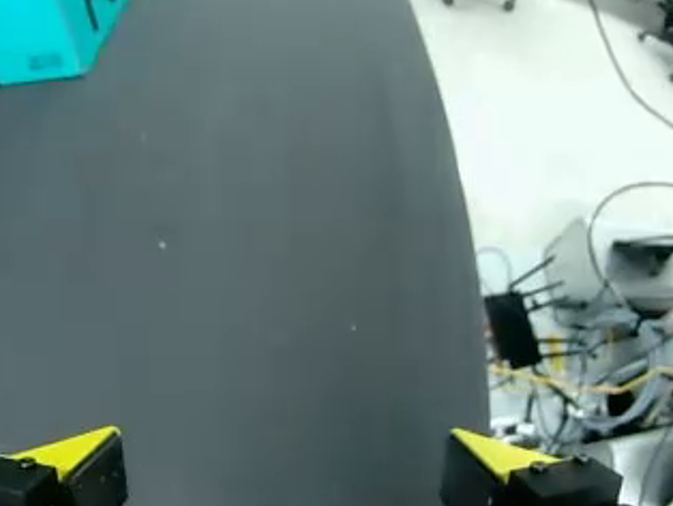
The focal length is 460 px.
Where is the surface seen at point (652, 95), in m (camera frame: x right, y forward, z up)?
(1.817, 1.997, 0.889)

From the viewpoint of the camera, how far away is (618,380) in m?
0.918

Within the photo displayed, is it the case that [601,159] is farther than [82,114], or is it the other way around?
[601,159]

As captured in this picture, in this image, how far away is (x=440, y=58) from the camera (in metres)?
1.735

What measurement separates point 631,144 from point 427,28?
1075 mm

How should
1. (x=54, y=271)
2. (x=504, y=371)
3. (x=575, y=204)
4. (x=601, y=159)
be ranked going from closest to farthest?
(x=54, y=271)
(x=504, y=371)
(x=575, y=204)
(x=601, y=159)

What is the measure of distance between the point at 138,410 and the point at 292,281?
0.154m

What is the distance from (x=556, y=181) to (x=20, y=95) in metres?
1.621

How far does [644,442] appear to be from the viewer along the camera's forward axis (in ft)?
2.497

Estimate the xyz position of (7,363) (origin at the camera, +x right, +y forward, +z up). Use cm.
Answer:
(-25.9, 28.3, -8.8)

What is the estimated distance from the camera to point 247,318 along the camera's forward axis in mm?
334

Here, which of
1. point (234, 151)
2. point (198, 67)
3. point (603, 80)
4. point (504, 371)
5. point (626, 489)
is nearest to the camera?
point (234, 151)

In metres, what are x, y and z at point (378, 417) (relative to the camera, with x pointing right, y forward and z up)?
(0.032, 0.314, -0.119)

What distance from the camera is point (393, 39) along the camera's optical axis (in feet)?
1.719

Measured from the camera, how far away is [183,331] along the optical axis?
0.321 m

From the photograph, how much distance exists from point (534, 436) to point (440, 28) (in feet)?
5.589

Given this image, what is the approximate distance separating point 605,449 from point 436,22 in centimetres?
183.2

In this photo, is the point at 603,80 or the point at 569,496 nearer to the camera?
the point at 569,496

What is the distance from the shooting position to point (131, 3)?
1.672 ft

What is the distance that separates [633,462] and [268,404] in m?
0.878

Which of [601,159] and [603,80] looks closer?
[601,159]

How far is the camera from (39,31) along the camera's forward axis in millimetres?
360

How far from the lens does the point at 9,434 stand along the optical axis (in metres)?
0.258
